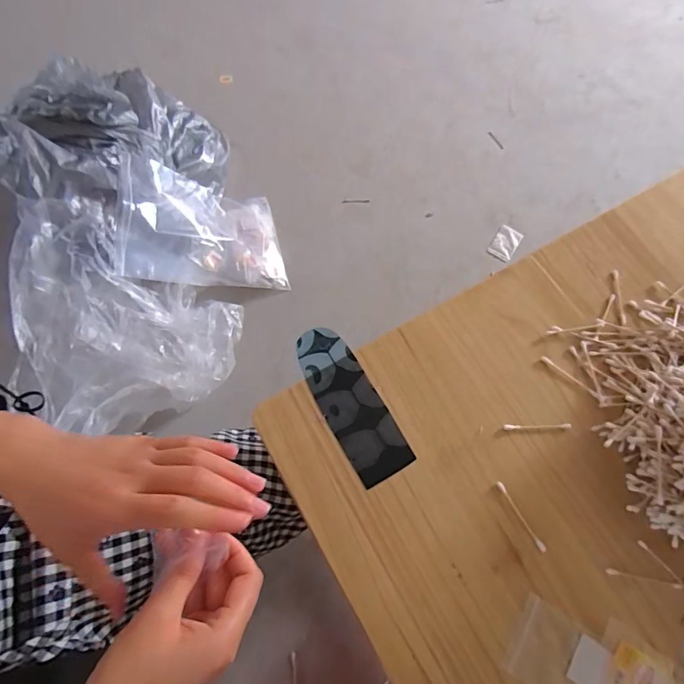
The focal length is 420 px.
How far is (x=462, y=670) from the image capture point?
366 millimetres

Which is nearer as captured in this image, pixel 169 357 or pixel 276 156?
pixel 169 357

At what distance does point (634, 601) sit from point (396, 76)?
1366mm

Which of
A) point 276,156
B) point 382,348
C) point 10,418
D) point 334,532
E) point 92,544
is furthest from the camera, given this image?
point 276,156

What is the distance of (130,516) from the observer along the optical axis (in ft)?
0.820

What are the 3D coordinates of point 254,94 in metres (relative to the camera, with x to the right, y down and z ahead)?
(-0.259, -0.737, 1.256)

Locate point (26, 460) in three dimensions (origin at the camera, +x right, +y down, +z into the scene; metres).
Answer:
(-0.206, 0.077, 0.276)

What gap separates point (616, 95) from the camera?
4.253 ft

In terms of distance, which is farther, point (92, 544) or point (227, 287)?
point (227, 287)

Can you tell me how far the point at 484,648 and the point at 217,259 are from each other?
0.879m

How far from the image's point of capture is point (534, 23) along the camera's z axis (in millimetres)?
1348

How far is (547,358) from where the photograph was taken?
1.531ft

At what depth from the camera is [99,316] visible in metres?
0.809

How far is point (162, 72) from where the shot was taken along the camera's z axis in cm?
127.6

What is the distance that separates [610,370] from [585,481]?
0.127 m

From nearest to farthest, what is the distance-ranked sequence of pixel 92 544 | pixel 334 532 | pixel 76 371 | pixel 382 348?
1. pixel 92 544
2. pixel 334 532
3. pixel 382 348
4. pixel 76 371

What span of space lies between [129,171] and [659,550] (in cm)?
104.5

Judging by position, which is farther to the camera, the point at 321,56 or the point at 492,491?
the point at 321,56

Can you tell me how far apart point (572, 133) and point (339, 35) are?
785mm

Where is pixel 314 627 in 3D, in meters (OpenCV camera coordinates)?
(-0.052, 0.533, 0.790)

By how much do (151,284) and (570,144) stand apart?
1.217 metres

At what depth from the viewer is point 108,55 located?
129.2cm

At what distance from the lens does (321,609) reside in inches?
31.13
